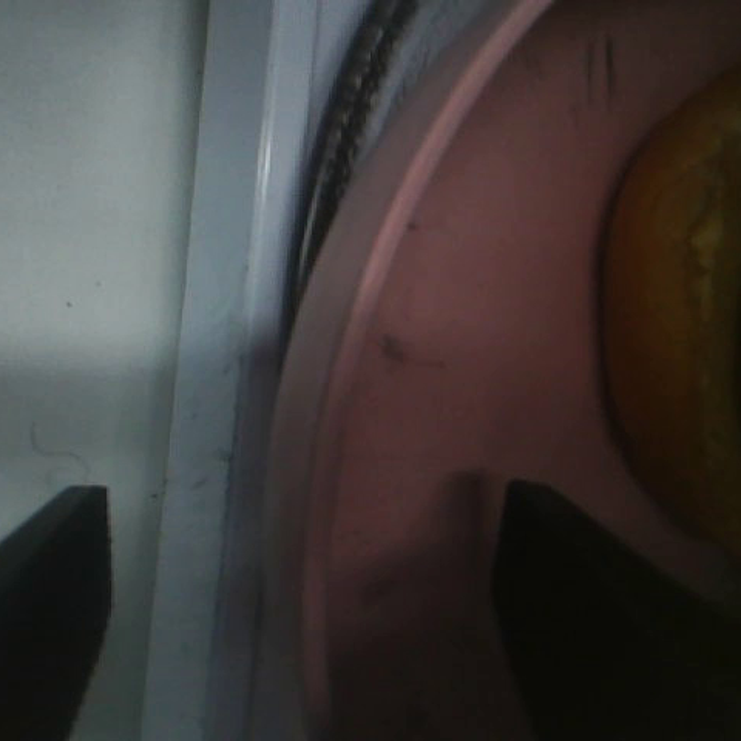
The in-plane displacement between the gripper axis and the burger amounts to 0.07 m right and 0.03 m up.
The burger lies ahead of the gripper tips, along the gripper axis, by 0.03 m.
